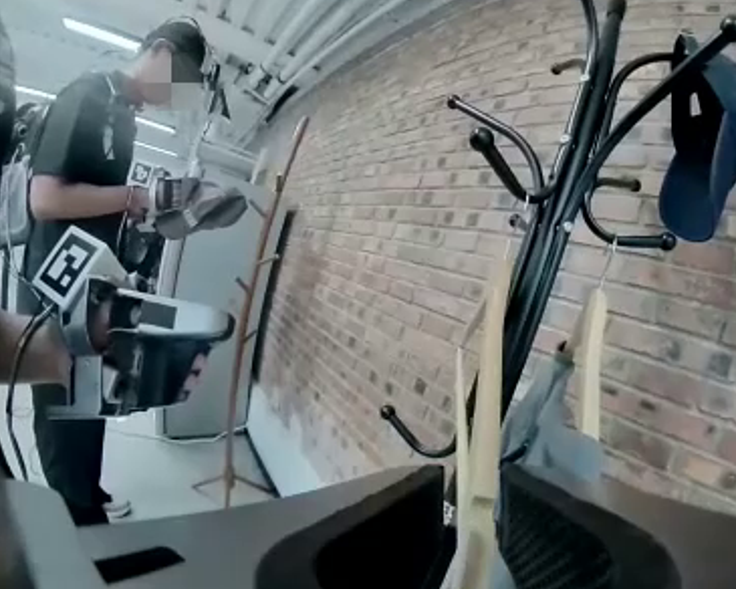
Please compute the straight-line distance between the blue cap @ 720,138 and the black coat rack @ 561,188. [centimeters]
19.5

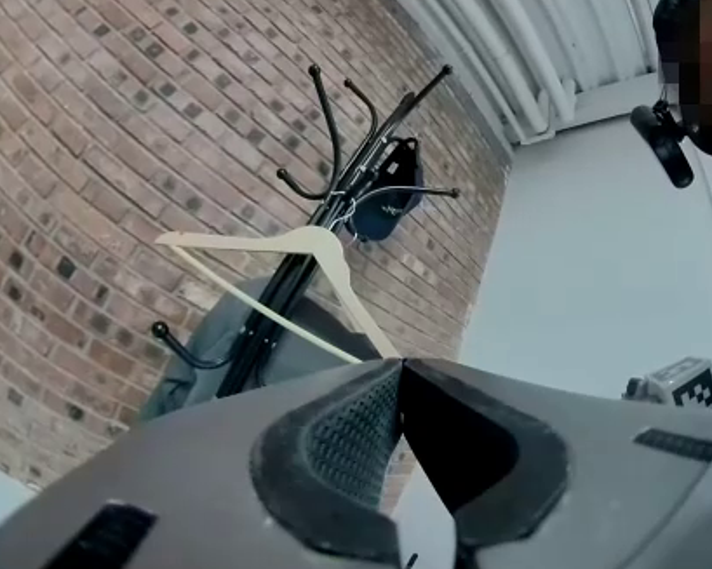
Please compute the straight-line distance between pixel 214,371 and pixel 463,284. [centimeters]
103.3

